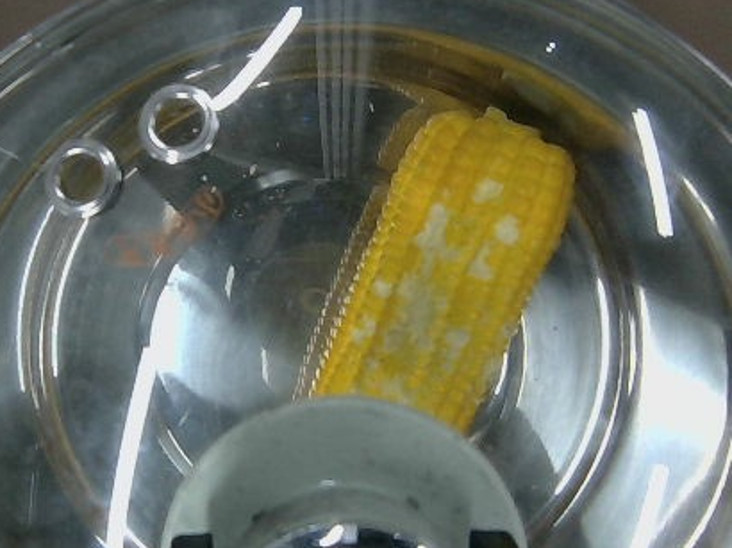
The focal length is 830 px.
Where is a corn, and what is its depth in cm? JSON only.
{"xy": [475, 211], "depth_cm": 22.2}
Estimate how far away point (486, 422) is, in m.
0.29
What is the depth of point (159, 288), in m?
0.29
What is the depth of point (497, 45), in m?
0.19
